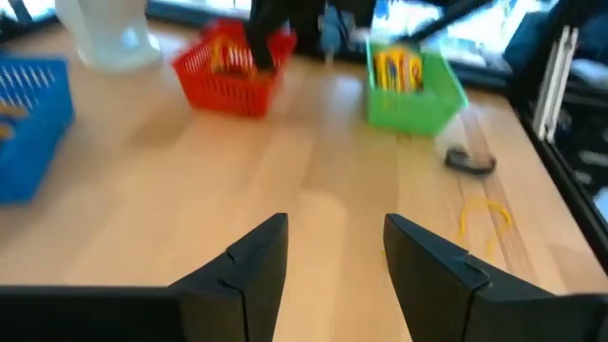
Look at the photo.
1. If an object at the centre and the green basket @ (414, 113) were listed from right to left, would the green basket @ (414, 113) be listed before or after the centre object?
Before
2. If the green basket @ (414, 113) must leave the photo by the nearest side, which way does it travel, left or right?
Right
